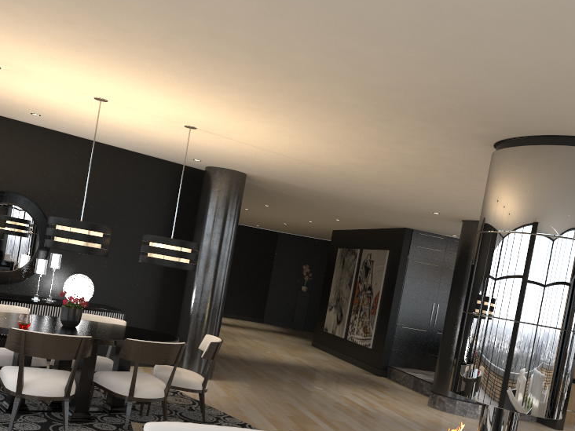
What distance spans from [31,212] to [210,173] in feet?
7.46

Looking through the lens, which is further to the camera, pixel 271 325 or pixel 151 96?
pixel 271 325

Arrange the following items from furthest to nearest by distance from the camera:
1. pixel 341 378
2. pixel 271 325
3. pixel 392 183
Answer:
pixel 271 325 > pixel 341 378 > pixel 392 183

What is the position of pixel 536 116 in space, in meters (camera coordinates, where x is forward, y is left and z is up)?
(4.37, -1.51, 0.59)

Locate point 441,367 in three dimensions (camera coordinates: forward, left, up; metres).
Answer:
(9.84, -2.21, -2.18)

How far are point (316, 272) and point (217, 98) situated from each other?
1535 centimetres

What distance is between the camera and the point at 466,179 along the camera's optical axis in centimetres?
685

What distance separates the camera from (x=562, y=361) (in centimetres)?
452

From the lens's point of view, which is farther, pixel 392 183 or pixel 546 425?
pixel 546 425

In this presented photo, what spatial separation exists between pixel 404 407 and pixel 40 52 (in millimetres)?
6806

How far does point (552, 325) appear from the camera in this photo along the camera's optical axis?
4527mm

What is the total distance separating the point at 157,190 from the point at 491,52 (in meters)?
6.24

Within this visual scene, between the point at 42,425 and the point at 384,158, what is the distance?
3.77 m

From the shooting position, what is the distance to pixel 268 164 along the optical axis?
8.05m

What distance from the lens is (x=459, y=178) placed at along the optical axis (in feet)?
22.6

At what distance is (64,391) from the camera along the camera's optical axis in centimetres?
513

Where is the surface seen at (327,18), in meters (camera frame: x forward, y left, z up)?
(3.37, -0.18, 0.91)

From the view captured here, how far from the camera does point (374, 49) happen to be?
12.1 ft

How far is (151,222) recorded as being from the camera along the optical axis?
9032mm

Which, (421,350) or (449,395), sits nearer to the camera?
(449,395)

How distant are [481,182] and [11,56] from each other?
434 centimetres

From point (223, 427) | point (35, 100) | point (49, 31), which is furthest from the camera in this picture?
point (35, 100)

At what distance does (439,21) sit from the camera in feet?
10.4
